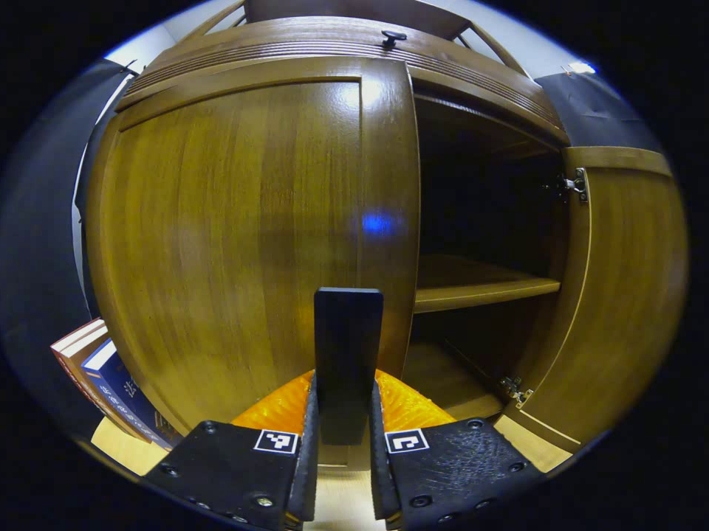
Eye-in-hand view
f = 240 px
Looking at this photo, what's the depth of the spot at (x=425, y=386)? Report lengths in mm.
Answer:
392 mm.
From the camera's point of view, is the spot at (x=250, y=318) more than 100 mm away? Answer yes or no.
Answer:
Yes.
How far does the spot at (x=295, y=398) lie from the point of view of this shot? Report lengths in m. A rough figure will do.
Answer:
0.10 m.
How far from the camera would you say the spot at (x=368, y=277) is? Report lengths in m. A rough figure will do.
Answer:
0.16 m.
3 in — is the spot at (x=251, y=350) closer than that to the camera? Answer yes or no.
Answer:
No.
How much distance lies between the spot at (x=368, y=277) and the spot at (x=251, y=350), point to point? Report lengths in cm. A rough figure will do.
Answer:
11 cm.
